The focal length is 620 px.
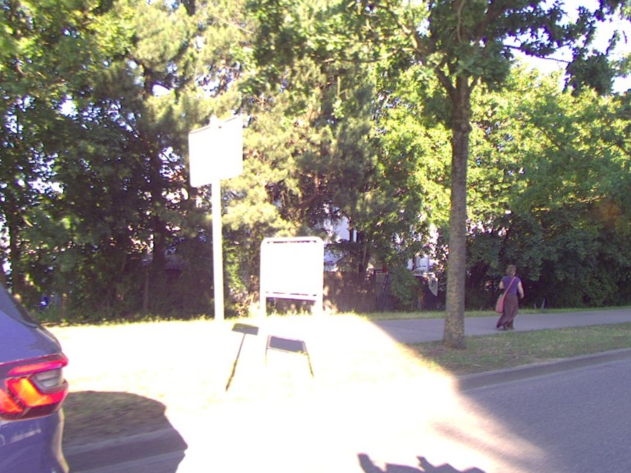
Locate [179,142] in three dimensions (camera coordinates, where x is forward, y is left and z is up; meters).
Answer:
(17.69, 3.92, 2.59)

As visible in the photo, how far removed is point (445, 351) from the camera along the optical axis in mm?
10423

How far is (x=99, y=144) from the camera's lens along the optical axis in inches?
555

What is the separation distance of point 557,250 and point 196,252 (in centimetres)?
1556

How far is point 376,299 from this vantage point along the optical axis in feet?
107

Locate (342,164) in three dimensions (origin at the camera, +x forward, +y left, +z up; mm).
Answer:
(20340, -823, 2225)

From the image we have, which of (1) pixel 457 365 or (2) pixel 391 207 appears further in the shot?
(2) pixel 391 207

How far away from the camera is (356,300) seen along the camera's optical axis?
27.7 metres

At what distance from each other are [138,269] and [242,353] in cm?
1138

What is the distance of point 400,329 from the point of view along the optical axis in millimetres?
14164

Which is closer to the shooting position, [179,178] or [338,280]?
[179,178]

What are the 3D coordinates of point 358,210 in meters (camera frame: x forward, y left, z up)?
(22.00, -1.46, 0.84)

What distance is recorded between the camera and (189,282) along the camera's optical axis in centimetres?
2157

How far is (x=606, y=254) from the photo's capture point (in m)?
29.7

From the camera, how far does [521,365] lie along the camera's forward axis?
939cm

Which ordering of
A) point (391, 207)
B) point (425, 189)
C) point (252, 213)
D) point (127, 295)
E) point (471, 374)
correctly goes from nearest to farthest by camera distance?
point (471, 374)
point (252, 213)
point (127, 295)
point (391, 207)
point (425, 189)

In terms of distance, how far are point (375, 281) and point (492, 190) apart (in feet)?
20.5

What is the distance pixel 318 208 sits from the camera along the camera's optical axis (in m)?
29.0

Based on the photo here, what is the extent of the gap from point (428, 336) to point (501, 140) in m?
21.2

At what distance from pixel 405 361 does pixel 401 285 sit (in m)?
14.7

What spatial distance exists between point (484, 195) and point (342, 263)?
782 cm

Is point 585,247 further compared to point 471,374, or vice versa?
point 585,247

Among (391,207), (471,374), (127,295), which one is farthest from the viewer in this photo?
(391,207)
